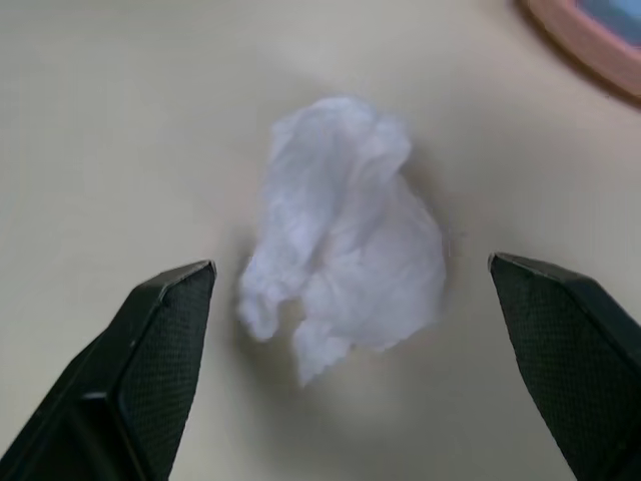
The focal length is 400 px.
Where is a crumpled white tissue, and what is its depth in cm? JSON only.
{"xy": [346, 266], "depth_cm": 10.7}
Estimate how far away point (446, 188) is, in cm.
12.6
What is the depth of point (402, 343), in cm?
11.1
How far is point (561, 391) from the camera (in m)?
0.07
